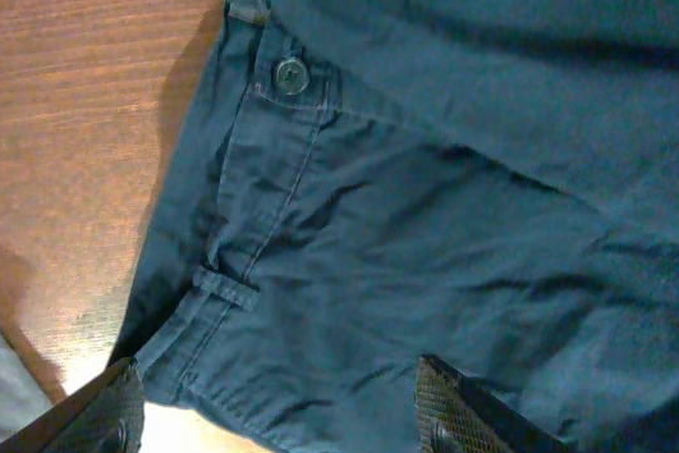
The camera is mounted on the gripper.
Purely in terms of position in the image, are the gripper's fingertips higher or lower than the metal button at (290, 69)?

lower

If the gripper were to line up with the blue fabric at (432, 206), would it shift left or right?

right

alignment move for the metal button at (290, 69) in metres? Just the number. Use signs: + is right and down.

(0.004, -0.055)

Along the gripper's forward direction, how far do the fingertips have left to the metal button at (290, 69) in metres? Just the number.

0.134

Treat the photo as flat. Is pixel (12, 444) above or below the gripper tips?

below

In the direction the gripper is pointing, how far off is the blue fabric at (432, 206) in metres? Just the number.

0.134

